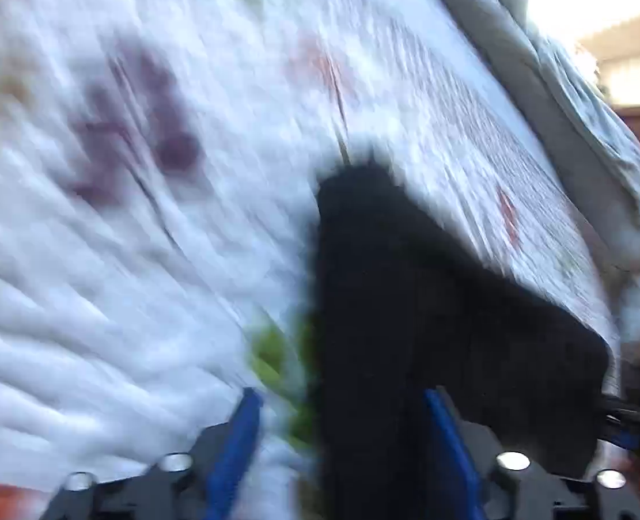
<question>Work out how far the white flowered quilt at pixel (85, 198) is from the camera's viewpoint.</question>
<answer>0.082 m</answer>
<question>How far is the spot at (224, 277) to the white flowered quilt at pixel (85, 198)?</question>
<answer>0.050 m</answer>
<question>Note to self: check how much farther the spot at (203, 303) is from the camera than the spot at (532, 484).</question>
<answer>0.045 m</answer>
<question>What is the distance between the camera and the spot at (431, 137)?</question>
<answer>0.241 m</answer>
